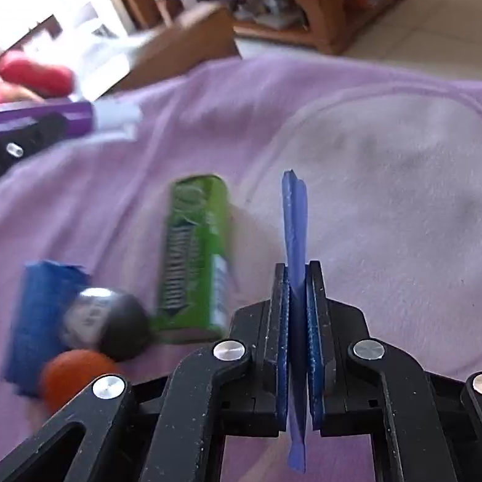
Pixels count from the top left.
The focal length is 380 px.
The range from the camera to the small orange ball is 11.8 centimetres.
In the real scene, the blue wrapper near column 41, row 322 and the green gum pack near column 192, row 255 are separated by 8.6 centimetres, point to point.
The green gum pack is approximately 3.1 centimetres in width.
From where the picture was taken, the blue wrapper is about 14.6 centimetres away.
